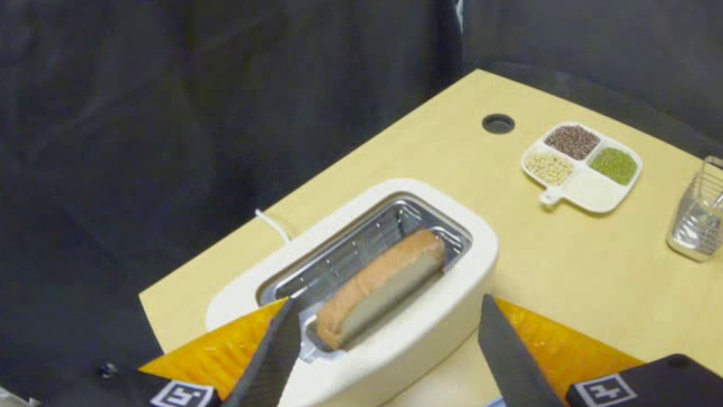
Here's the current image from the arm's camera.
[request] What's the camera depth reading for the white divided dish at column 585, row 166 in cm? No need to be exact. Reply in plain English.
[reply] The depth is 43 centimeters.
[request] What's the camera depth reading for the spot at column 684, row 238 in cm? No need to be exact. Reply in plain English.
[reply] The depth is 30 centimeters.
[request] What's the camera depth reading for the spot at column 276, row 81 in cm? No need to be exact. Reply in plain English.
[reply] The depth is 60 centimeters.
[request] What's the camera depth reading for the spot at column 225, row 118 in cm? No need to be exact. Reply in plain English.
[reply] The depth is 59 centimeters.
